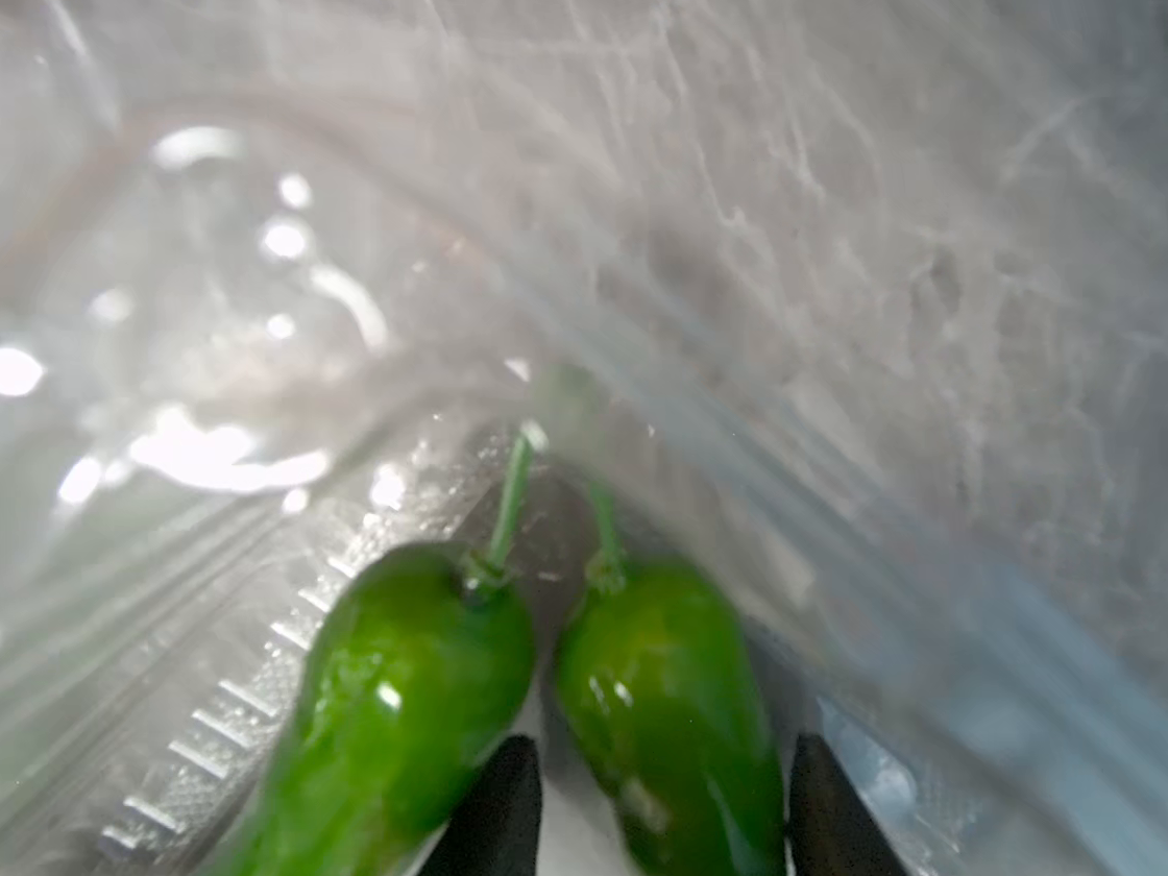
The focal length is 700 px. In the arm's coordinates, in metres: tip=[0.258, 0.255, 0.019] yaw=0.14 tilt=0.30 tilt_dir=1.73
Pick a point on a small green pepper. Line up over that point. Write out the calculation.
Small green pepper: pixel (657, 686)
Spot straight below the gripper: (666, 777)
Offset right in the picture ≈ -0.001 m
Offset up in the picture ≈ 0.020 m
Picture right, in the arm's axes = (cos(yaw), sin(yaw)) = (cos(0.14), sin(0.14)) = (0.990, 0.140)
Picture up, in the arm's axes = (-sin(yaw), cos(yaw)) = (-0.140, 0.990)
Move = offset right * picture right + offset up * picture up = -0.001 * (0.990, 0.140) + 0.020 * (-0.140, 0.990) = (-0.004, 0.020) m
New position = tip + move = (0.258, 0.255) + (-0.004, 0.020) = (0.254, 0.275) m
Length of the move = sqrt((-0.004)^2 + 0.020^2) = 0.02040 m
Already lined up (within 0.02 m)? 0.02040 >= 0.02, so no
